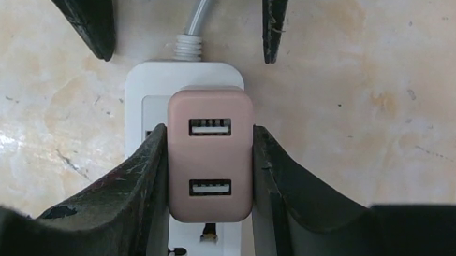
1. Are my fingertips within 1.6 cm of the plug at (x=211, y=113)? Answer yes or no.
No.
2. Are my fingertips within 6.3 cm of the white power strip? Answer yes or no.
Yes.
